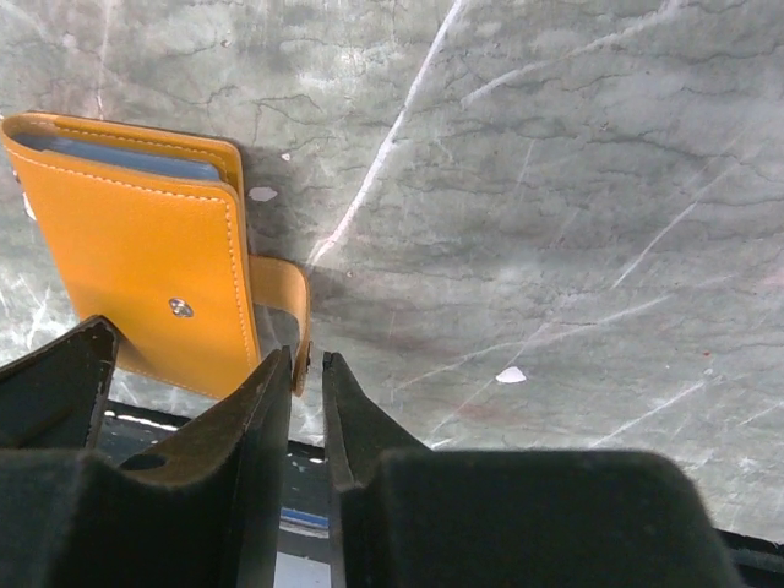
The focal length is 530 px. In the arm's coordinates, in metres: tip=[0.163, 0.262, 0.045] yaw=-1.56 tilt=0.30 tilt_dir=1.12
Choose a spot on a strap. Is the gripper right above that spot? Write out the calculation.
Strap: at (277, 276)
Spot straight below the gripper: (336, 276)
Gap right in the image ≈ -0.019 m
Gap up in the image ≈ -0.003 m
Image right, in the arm's axes = (cos(yaw), sin(yaw)) = (cos(-1.56), sin(-1.56)) = (0.011, -1.000)
Image up, in the arm's axes = (-sin(yaw), cos(yaw)) = (1.000, 0.011)
Move = gap right · image right + gap up · image up = -0.019 · (0.011, -1.000) + (-0.003) · (1.000, 0.011) = (-0.003, 0.019) m
New position = tip + move = (0.163, 0.262) + (-0.003, 0.019) = (0.160, 0.281) m
Distance to move = √((-0.003)² + 0.019²) = 0.019 m
Lined up (within 0.02 m)? 0.019 < 0.02, so yes
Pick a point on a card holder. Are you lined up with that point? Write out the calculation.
Card holder: at (143, 226)
Spot straight below the gripper: (336, 276)
Gap right in the image ≈ -0.051 m
Gap up in the image ≈ 0.026 m
Image right, in the arm's axes = (cos(yaw), sin(yaw)) = (cos(-1.56), sin(-1.56)) = (0.011, -1.000)
Image up, in the arm's axes = (-sin(yaw), cos(yaw)) = (1.000, 0.011)
Move = gap right · image right + gap up · image up = -0.051 · (0.011, -1.000) + 0.026 · (1.000, 0.011) = (0.025, 0.051) m
New position = tip + move = (0.163, 0.262) + (0.025, 0.051) = (0.188, 0.313) m
Distance to move = √(0.025² + 0.051²) = 0.057 m
Lined up (within 0.02 m)? 0.057 ≥ 0.02, so no
